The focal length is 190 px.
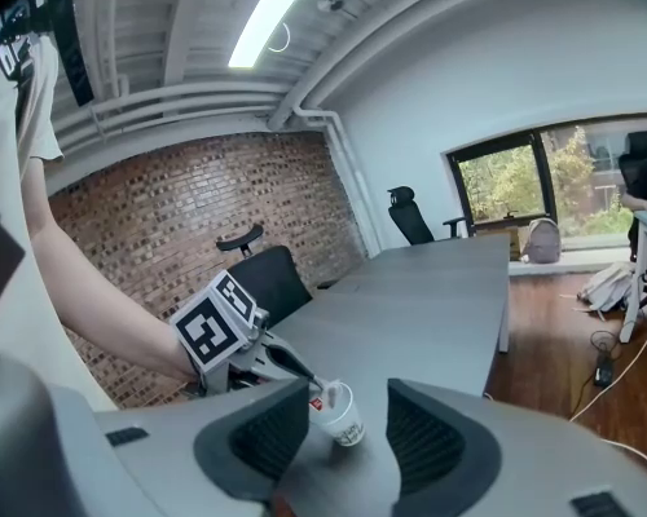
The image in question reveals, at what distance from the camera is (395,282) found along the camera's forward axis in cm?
73.5

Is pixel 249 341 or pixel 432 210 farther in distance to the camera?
pixel 432 210

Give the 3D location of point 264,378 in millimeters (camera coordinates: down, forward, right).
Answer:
(134, 197, -71)

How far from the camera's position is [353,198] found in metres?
2.488

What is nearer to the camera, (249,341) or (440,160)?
(249,341)

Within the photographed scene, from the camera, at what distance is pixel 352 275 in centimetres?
104.3

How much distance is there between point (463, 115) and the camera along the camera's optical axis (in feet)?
4.259

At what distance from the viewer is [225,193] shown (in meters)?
1.749

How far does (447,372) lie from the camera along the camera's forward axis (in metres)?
0.265

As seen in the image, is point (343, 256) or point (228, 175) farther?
point (343, 256)

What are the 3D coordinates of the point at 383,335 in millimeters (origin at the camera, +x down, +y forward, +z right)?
(196, 455, 151)

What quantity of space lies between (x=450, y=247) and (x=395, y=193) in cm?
82.4

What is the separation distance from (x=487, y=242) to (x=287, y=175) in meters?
2.015

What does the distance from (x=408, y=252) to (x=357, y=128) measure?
1.845m

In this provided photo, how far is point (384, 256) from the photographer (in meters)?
1.148

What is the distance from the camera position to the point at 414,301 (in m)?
0.540

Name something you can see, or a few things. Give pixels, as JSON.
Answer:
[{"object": "cup", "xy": [338, 415]}]

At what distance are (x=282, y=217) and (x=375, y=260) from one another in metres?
1.232
